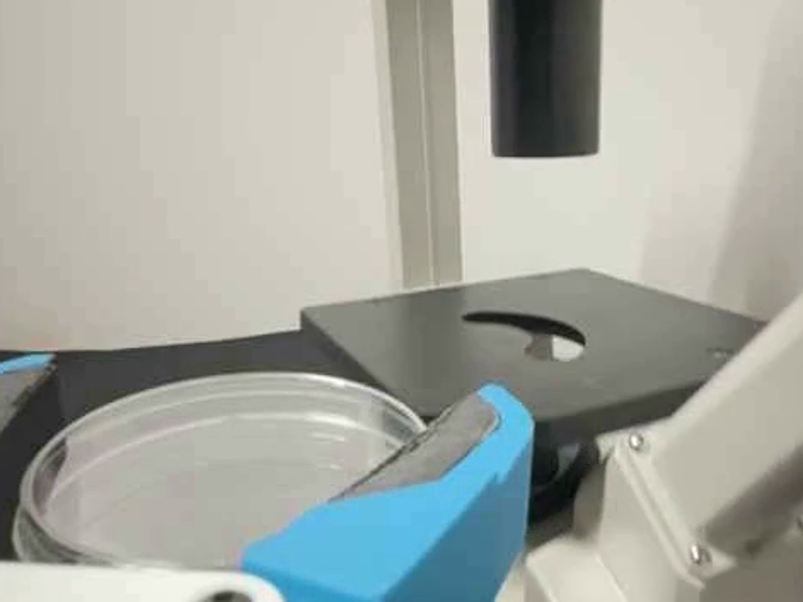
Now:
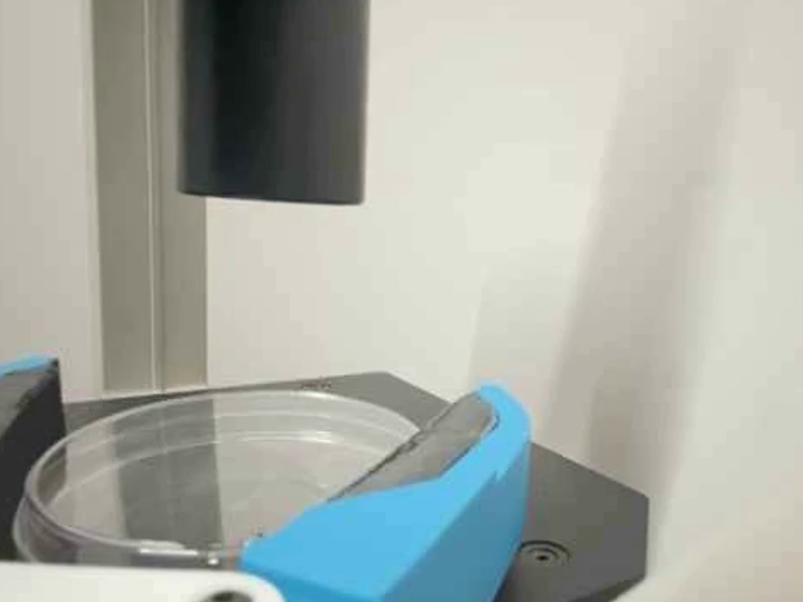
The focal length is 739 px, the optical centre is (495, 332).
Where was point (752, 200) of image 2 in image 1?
out of view
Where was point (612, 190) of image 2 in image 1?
[752, 197]
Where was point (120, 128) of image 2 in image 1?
[415, 182]
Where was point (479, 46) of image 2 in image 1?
[646, 100]
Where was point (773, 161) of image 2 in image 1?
out of view
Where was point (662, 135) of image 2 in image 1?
[788, 156]
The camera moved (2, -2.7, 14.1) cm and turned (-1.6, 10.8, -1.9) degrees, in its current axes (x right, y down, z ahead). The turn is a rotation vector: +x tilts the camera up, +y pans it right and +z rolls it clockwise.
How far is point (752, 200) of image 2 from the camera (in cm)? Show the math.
In image 1: out of view, so can't triangulate
Depth ≈ 26.3 cm
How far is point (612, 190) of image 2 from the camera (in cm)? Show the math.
In image 1: (752, 197)
Lens distortion: small
With the camera's turn undone = (752, 197) rotated by (1.6, -10.8, 1.9) degrees = (609, 188)
Parallax in x = 609 - 612 = -3 px, too small to triangulate
Depth ≈ 31.9 cm
